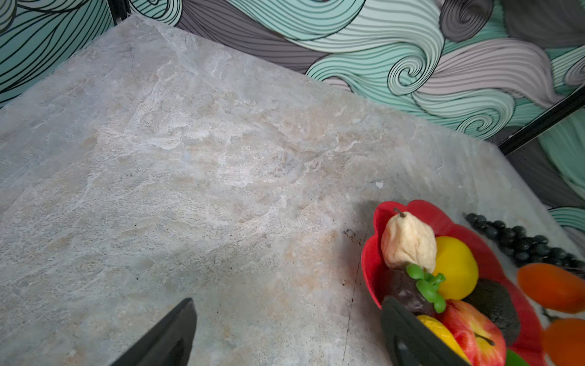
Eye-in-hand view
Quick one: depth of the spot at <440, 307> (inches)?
8.7 inches
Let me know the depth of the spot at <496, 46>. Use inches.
20.5 inches
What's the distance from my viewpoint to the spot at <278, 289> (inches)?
9.4 inches
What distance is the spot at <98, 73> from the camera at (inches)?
13.0 inches
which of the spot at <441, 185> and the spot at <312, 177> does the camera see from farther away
the spot at <441, 185>
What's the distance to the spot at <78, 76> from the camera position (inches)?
12.4 inches
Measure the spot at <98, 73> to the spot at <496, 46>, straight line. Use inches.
34.2 inches
